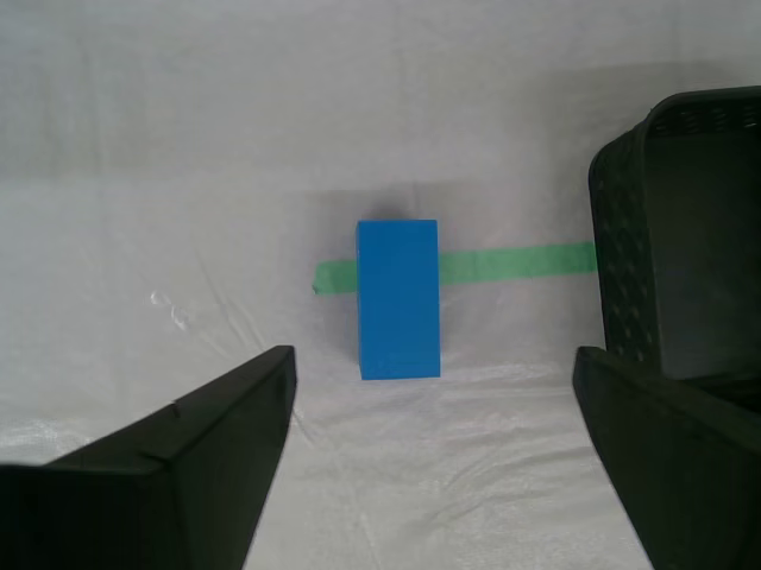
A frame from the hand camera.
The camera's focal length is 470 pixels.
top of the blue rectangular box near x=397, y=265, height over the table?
3.9 cm
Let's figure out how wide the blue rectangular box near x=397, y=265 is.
4.0 cm
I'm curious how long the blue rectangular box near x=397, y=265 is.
7.8 cm
